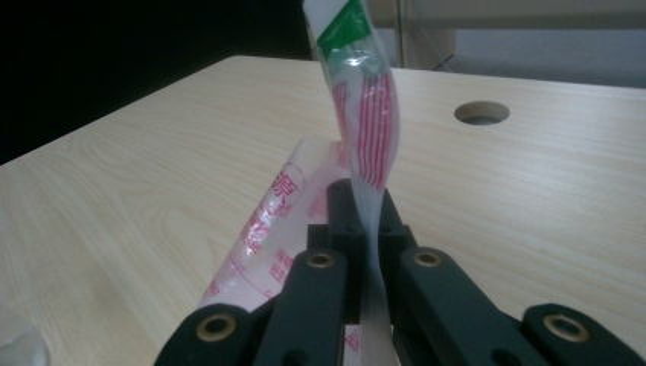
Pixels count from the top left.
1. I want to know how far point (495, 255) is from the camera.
0.20 m
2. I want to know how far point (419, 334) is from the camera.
0.07 m
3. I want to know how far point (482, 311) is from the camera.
0.06 m
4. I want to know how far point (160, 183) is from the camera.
0.35 m
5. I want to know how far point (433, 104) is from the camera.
0.36 m
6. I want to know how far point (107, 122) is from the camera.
0.53 m
